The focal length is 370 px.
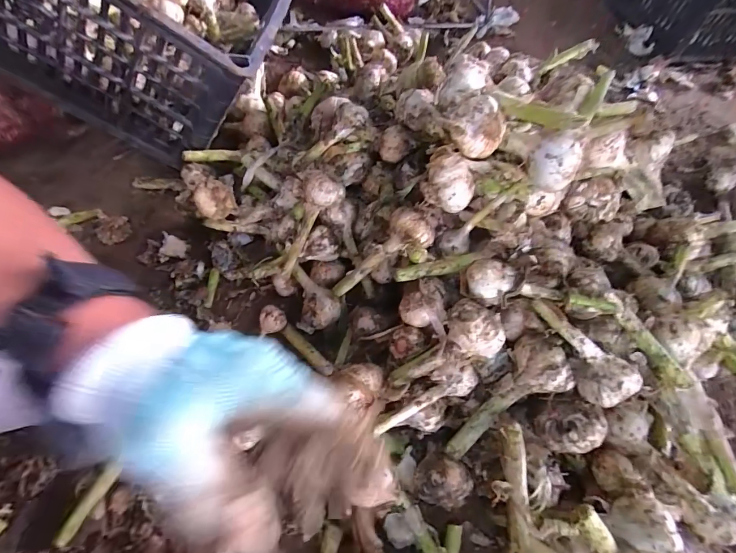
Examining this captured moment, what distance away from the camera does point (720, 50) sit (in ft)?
2.629

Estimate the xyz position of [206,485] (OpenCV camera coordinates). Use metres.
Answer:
(-0.064, 0.083, 0.148)

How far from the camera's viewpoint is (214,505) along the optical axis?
14.7cm

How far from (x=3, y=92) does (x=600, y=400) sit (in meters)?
0.771

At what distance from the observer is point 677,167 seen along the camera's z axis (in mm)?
647

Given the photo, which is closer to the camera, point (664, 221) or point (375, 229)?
point (375, 229)

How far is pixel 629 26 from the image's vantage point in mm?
849

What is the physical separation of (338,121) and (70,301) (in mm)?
343

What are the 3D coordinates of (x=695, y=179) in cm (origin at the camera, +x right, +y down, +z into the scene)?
(55.7, -16.5, 63.8)

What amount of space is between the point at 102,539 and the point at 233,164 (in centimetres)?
47.6

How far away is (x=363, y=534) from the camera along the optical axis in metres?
0.332

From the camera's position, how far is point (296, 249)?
423 millimetres

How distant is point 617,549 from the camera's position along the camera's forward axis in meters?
0.293

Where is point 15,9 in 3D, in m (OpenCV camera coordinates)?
(-0.371, -0.281, 0.395)

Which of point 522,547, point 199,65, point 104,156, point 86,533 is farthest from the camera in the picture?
point 104,156

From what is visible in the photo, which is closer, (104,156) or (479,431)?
(479,431)

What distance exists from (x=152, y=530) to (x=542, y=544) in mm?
339

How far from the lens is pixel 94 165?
58.5cm

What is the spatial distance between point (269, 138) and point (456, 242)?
0.354 metres

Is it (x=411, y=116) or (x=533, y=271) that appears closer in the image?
(x=533, y=271)

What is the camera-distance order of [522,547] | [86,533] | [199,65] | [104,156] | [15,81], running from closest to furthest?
1. [522,547]
2. [86,533]
3. [199,65]
4. [15,81]
5. [104,156]

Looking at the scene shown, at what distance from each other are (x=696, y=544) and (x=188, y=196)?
715 millimetres

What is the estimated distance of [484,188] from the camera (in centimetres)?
33.0
